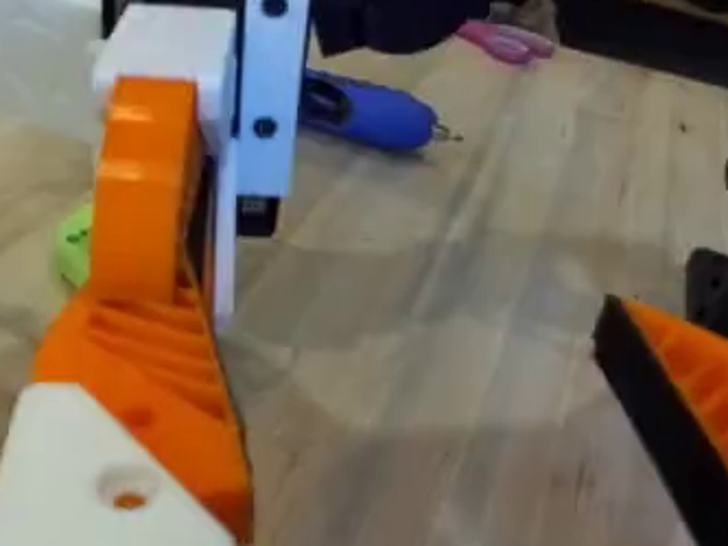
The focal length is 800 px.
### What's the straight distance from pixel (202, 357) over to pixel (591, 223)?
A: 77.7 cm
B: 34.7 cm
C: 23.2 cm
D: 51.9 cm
D: 51.9 cm

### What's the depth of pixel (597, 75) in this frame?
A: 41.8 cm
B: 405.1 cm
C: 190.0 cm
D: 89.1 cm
D: 89.1 cm

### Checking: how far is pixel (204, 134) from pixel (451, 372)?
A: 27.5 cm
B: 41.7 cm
A: 27.5 cm

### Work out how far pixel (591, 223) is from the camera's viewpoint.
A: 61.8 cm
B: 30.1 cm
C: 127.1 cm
A: 61.8 cm

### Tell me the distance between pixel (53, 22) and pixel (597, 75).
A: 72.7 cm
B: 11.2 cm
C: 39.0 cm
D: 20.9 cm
A: 72.7 cm

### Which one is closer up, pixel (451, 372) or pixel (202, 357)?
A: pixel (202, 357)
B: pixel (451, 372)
A: pixel (202, 357)

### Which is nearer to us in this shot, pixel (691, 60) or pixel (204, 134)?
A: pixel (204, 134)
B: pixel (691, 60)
A: pixel (204, 134)

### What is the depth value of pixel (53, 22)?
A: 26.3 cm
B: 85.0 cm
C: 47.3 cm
A: 26.3 cm

